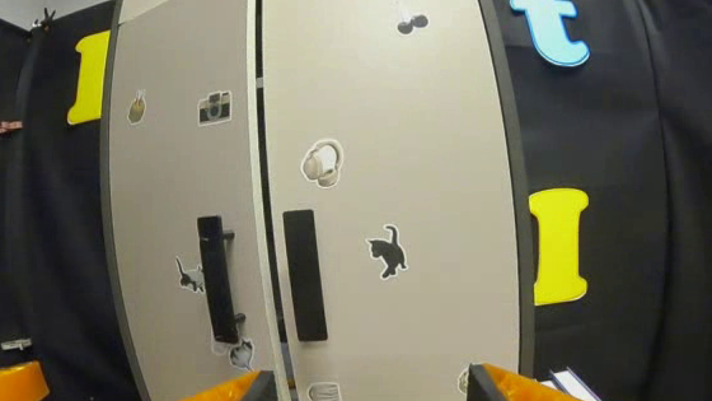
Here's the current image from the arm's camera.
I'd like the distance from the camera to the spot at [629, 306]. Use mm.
902 millimeters

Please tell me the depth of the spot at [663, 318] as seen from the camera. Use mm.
886 millimeters

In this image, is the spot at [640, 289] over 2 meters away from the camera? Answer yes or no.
no

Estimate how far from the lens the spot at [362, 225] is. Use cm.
43.1 centimeters

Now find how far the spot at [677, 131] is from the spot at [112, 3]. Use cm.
178.4 centimeters

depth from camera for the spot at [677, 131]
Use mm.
848 millimeters

